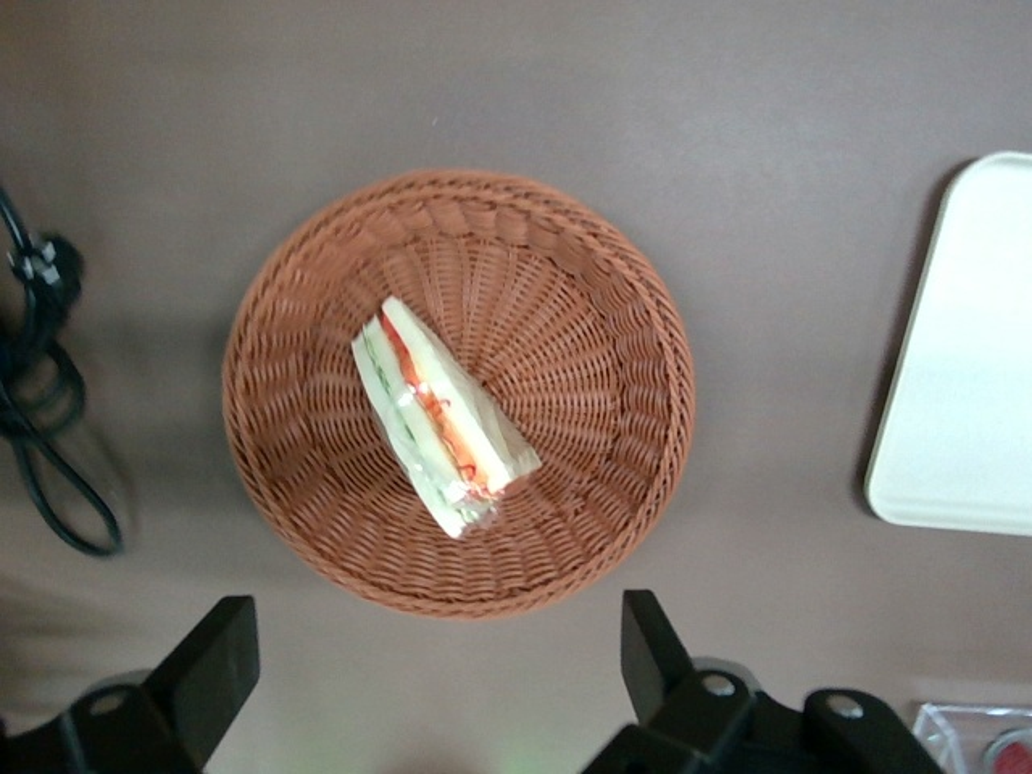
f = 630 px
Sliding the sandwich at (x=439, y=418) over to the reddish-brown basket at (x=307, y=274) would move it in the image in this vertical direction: up.
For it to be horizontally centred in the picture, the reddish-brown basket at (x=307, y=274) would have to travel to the right.
